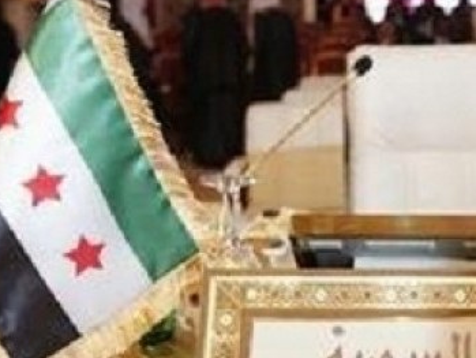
i need the depth for the syrian opposition flag at (68, 216)
[A] 4.66 metres [B] 1.10 metres [C] 2.27 metres
Answer: [B]
Taking depth into account, what's the distance between the syrian opposition flag at (68, 216) and the black microphone at (313, 112)?
[A] 0.34 metres [B] 0.19 metres
Answer: [A]
